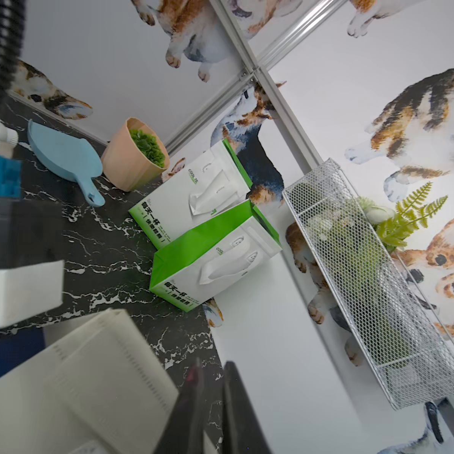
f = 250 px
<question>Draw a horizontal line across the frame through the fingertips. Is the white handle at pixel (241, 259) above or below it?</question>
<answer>above</answer>
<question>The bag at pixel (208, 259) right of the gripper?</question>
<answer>nope</answer>
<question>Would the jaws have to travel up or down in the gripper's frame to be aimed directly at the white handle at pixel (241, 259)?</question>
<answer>down</answer>
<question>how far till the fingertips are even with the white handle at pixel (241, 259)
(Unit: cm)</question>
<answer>35.1 cm</answer>
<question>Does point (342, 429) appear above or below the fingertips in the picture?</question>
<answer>below</answer>
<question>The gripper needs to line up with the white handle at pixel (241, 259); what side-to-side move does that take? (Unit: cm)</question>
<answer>right: 4.8 cm</answer>
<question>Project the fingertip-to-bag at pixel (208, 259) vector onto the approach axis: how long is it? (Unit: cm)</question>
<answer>34.2 cm</answer>
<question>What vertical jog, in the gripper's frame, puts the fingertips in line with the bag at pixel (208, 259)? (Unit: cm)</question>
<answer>down: 17.1 cm</answer>
